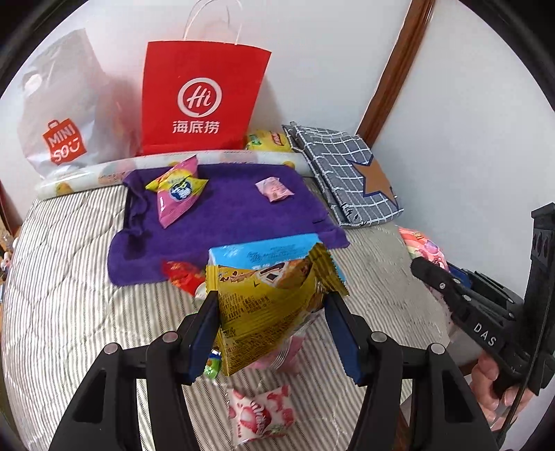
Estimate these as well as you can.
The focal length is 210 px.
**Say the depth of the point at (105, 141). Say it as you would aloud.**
Twenty-eight centimetres.

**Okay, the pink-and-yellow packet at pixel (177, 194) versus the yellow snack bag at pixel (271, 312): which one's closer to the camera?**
The yellow snack bag.

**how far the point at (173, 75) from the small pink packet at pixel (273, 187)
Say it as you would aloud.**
Twenty-nine centimetres.

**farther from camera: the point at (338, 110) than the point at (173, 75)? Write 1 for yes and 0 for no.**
1

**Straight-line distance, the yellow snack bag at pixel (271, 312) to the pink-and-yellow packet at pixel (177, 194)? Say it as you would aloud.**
Twenty-seven centimetres.

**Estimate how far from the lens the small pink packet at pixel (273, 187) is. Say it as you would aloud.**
Forty centimetres.

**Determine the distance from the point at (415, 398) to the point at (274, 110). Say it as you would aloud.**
Sixty-three centimetres.

